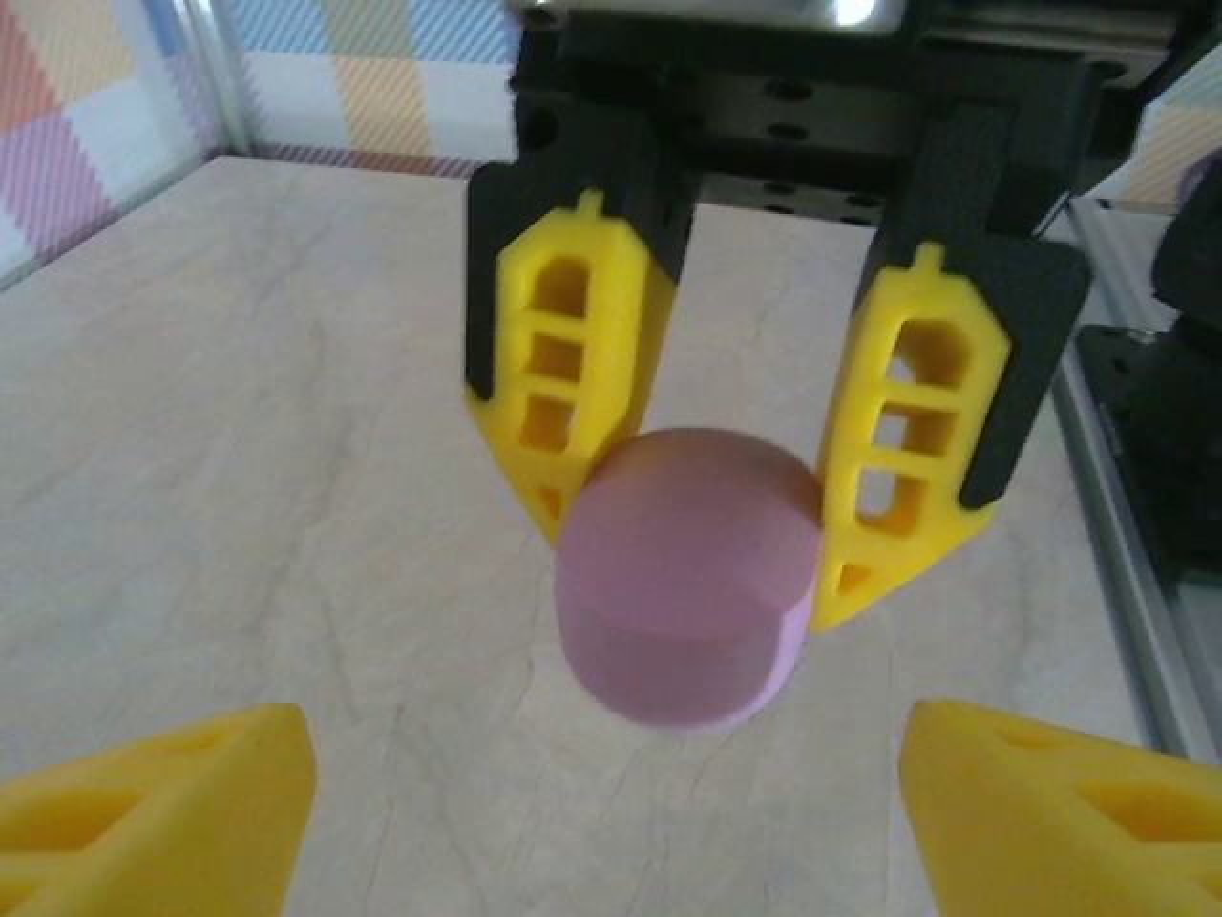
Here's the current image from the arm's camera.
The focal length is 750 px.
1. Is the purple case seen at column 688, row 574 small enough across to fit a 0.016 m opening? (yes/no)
no
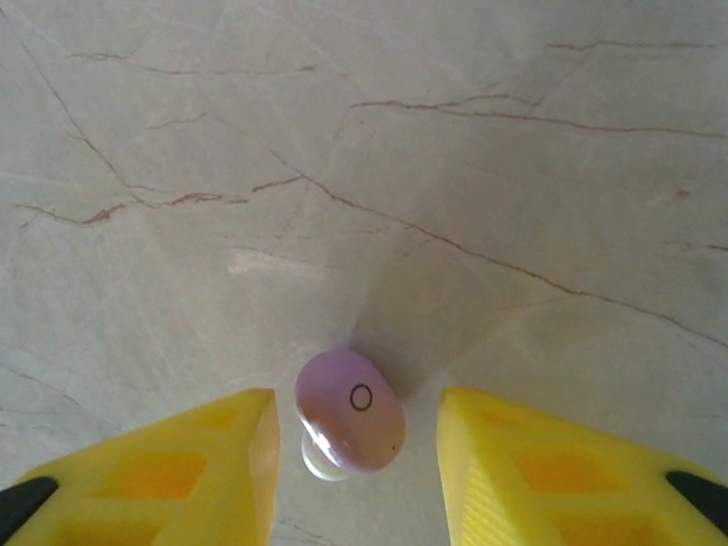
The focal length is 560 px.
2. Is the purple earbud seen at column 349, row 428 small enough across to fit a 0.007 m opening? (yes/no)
no
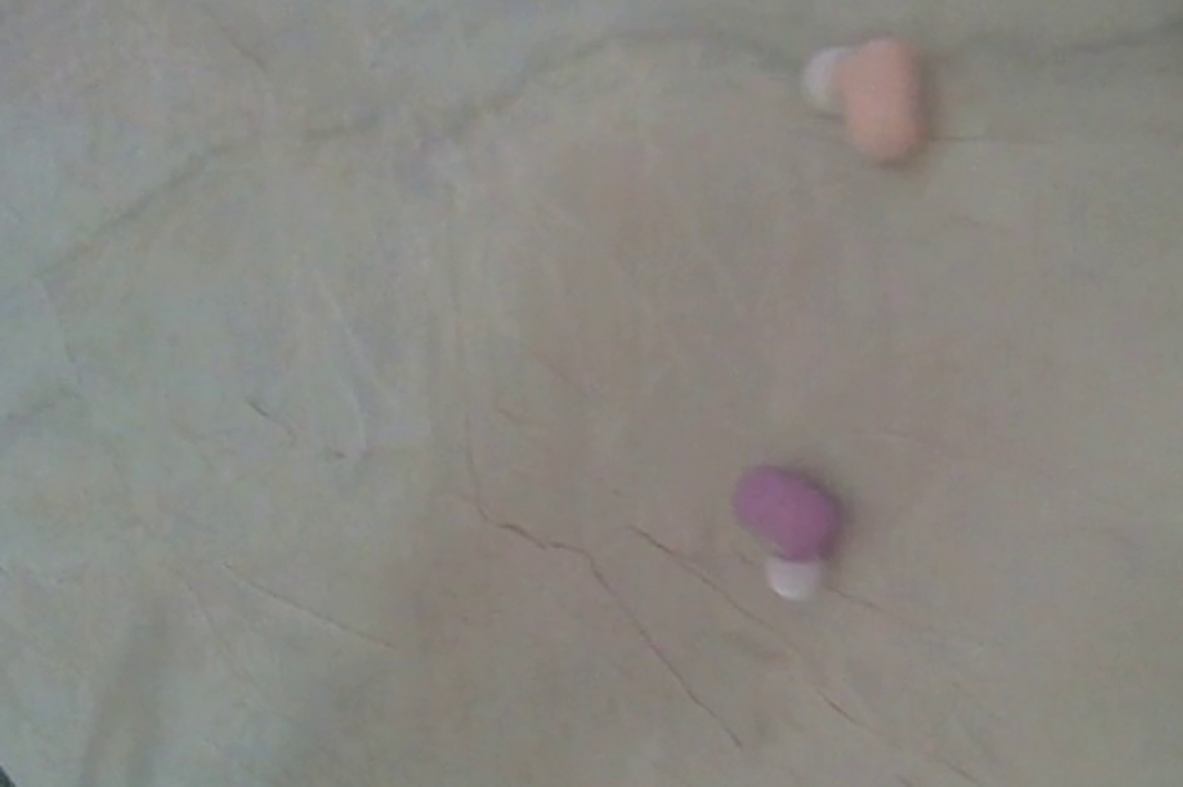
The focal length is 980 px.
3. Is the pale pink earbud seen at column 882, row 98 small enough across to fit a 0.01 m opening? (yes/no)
no
